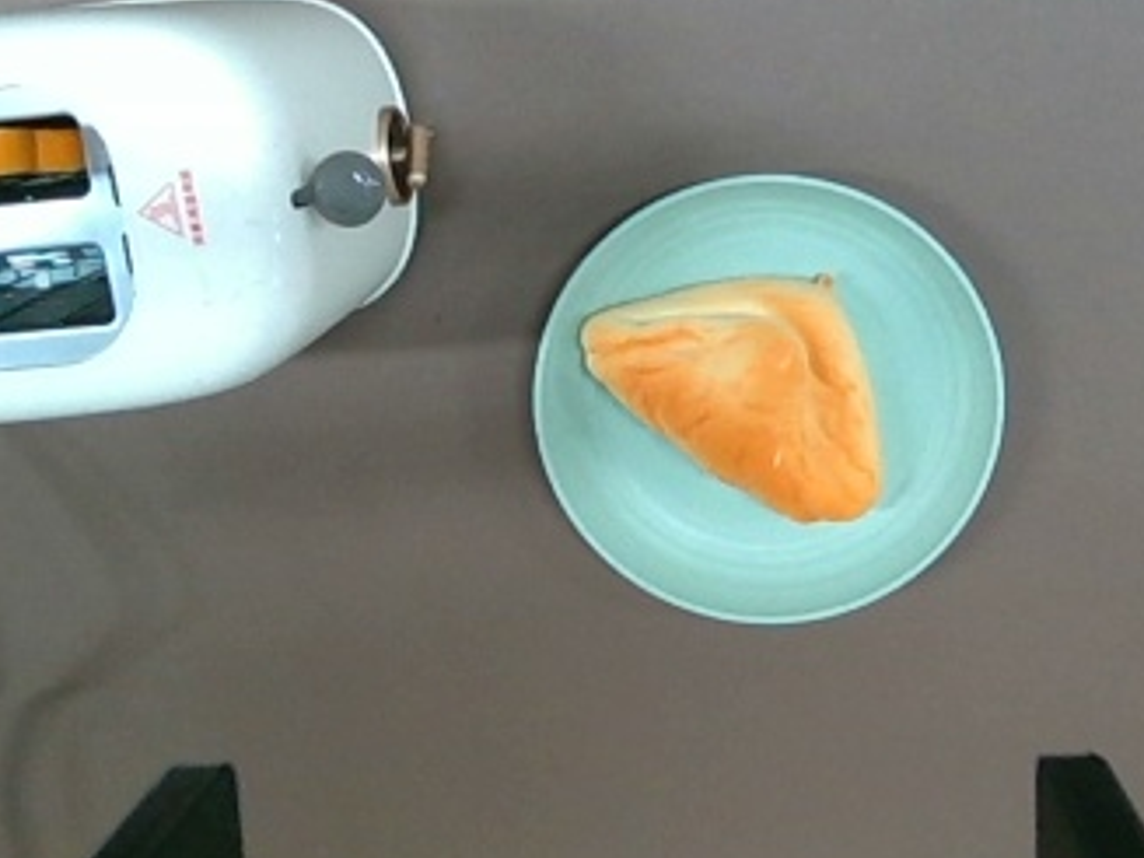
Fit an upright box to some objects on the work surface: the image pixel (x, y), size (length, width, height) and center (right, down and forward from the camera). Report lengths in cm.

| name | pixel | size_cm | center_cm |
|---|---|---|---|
| light green plate | [669, 530] | [19.6, 19.3, 1.7] | [8.5, -1.1, 58.3] |

